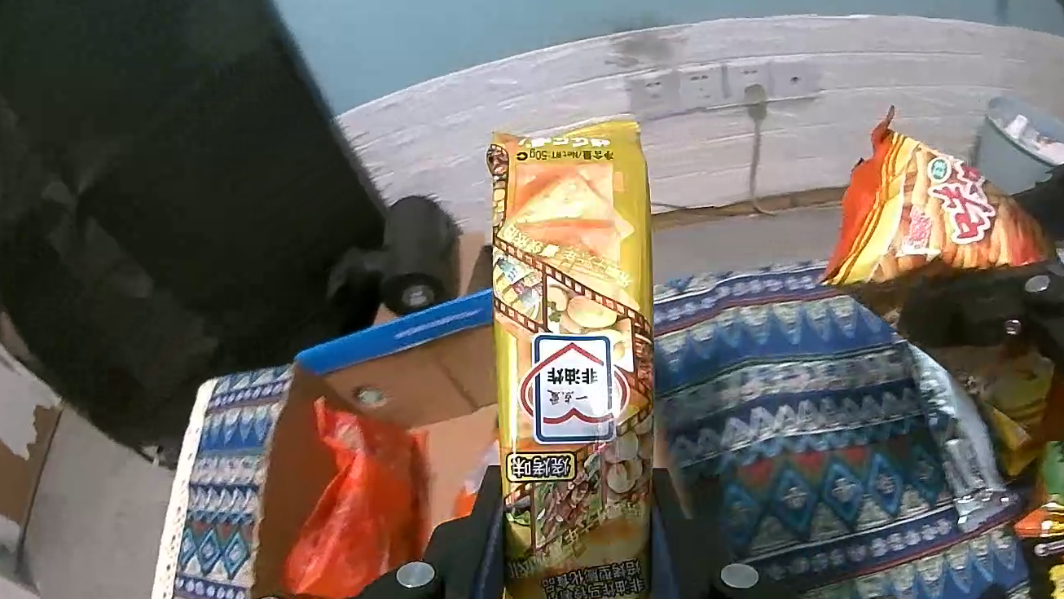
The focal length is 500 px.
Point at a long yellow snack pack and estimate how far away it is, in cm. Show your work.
Position in the image: (573, 263)
Opposite edges: (504, 494), (649, 489)
Apparent size = sqrt((649 - 504)^2 + (494 - 489)^2) = 145 px
Physical size: about 3.1 cm
Distance = focal length * physical size / apparent size = 500 * 3.1 / 145 = 10.7 cm
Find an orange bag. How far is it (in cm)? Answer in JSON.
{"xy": [365, 524], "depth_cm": 27.5}
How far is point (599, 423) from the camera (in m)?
0.10
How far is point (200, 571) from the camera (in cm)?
33.7
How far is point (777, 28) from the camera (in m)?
0.64
